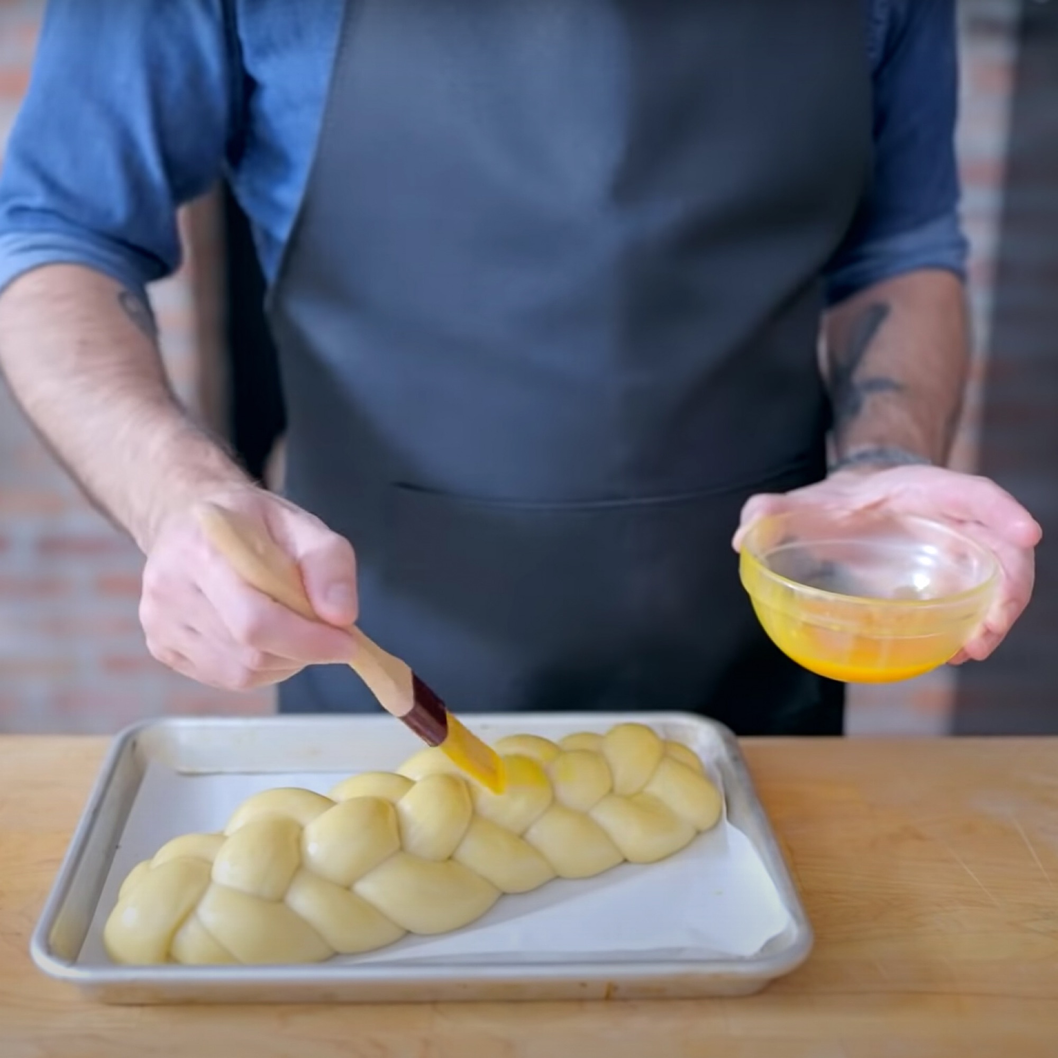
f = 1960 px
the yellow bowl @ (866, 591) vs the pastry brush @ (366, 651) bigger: pastry brush
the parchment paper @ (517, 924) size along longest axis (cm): 40.7
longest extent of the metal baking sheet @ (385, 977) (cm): 42.8
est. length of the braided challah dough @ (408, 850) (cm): 38.1
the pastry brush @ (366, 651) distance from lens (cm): 111.1
